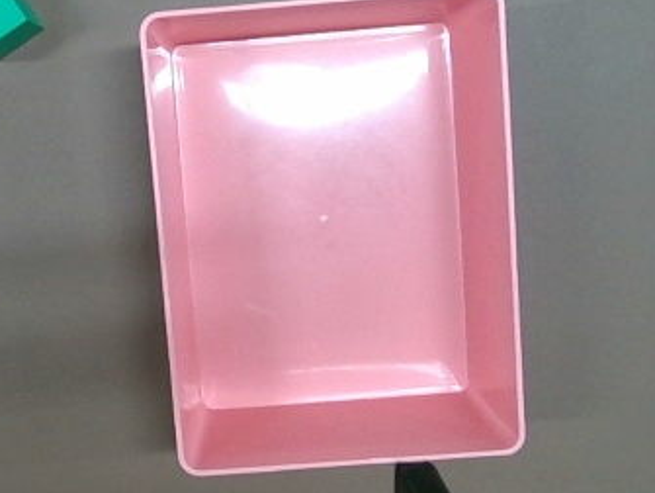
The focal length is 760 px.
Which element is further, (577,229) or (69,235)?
(577,229)

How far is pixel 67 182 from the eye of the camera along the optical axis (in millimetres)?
587

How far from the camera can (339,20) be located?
552 millimetres

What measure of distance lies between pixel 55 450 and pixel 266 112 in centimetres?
33.2

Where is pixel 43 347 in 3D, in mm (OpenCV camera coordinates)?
(-234, 84, 606)

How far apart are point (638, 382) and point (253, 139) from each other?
37.1 cm

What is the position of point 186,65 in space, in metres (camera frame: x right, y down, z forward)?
(-0.111, -0.143, 0.583)

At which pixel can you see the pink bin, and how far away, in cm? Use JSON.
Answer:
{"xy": [489, 220], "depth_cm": 56.5}

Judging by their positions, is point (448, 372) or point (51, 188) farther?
point (448, 372)

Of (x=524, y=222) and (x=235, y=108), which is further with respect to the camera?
(x=524, y=222)

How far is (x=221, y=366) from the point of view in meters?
0.63

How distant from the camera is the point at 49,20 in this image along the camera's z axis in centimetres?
56.5

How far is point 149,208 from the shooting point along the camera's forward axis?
1.960 ft

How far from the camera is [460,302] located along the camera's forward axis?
2.083ft

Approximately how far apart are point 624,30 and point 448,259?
224 mm

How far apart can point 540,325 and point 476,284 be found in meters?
0.08

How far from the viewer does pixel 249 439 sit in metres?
0.58

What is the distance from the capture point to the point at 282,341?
62.7 cm
